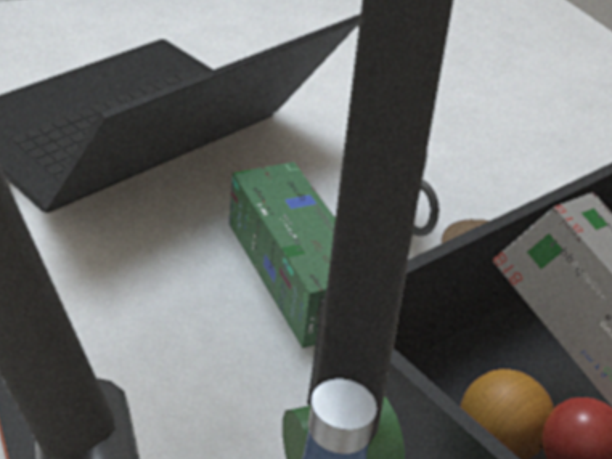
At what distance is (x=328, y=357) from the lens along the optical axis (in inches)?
24.05

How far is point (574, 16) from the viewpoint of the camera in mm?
1537

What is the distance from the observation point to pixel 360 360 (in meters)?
0.600

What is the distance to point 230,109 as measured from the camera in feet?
3.583

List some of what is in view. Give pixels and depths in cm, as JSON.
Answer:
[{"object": "laptop", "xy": [146, 124], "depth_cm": 95.6}]

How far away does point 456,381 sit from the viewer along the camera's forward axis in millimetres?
918

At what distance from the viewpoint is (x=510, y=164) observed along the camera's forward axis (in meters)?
1.204
